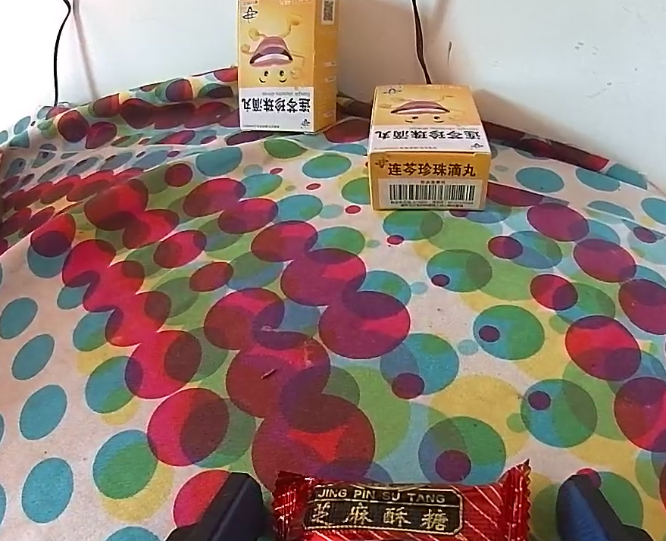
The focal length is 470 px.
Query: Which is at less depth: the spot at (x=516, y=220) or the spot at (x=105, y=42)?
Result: The spot at (x=516, y=220).
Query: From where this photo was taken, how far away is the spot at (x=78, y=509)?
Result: About 11.7 cm.
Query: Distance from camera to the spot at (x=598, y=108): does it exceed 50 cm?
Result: No.
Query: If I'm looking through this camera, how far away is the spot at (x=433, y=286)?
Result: About 16.7 cm.
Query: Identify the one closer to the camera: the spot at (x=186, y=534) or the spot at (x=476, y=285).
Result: The spot at (x=186, y=534).
